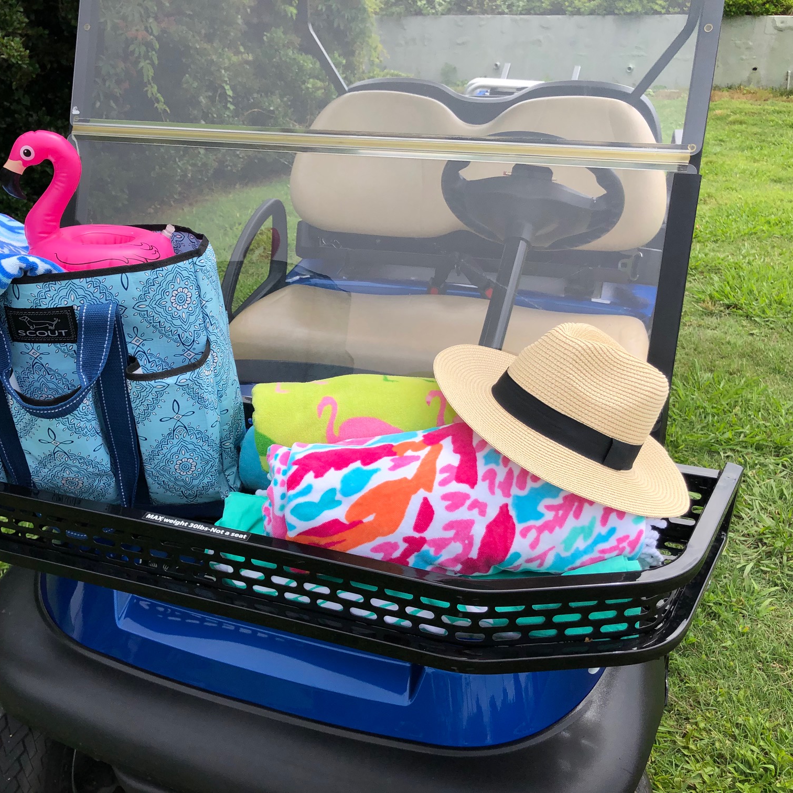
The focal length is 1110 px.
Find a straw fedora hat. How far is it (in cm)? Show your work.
Pixel: (572, 416)
Edge pixels: (449, 348), (686, 485)
Apparent size = sqrt((686 - 449)^2 + (485 - 348)^2) = 274 px
Real size: about 33.3 cm
Distance = focal length * real size / apparent size = 1110 * 33.3 / 274 = 134.9 cm
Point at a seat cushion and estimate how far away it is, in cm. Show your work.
Pixel: (391, 329)
Edge pixels: (229, 329), (645, 329)
Apparent size = 645 - 229 = 416 px
Real size: about 72.2 cm
Distance = focal length * real size / apparent size = 1110 * 72.2 / 416 = 192.6 cm
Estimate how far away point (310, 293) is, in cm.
198.2
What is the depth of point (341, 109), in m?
1.910
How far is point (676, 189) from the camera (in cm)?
171.3
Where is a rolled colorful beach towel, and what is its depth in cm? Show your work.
Pixel: (444, 505)
Edge pixels: (269, 483), (656, 540)
Apparent size = sqrt((656 - 269)^2 + (540 - 483)^2) = 391 px
Real size: about 48.4 cm
Distance = focal length * real size / apparent size = 1110 * 48.4 / 391 = 137.4 cm
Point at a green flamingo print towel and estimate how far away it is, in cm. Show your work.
Pixel: (344, 408)
Edge pixels: (256, 417), (446, 402)
Apparent size = sqrt((446 - 256)^2 + (417 - 402)^2) = 191 px
Real size: about 27.0 cm
Distance = focal length * real size / apparent size = 1110 * 27.0 / 191 = 156.9 cm
